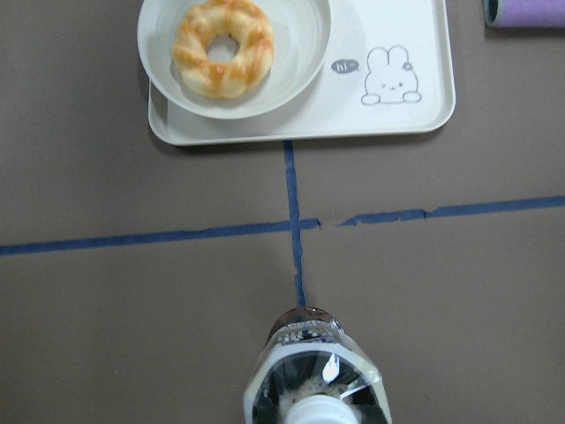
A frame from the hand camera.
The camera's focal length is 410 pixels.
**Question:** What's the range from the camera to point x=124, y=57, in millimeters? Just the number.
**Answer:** 448

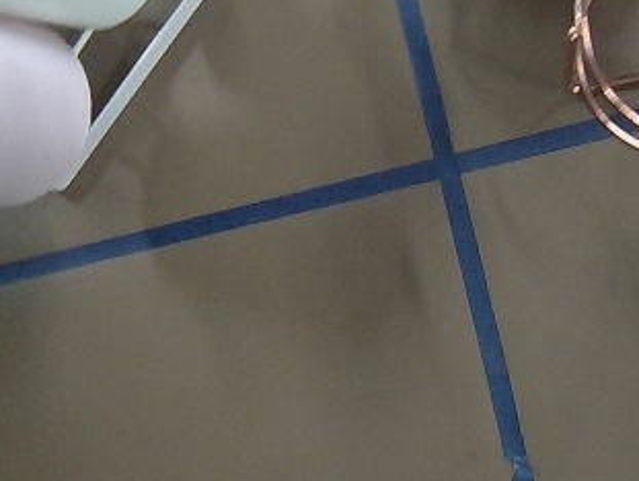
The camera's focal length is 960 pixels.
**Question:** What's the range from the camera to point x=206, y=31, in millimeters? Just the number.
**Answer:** 452

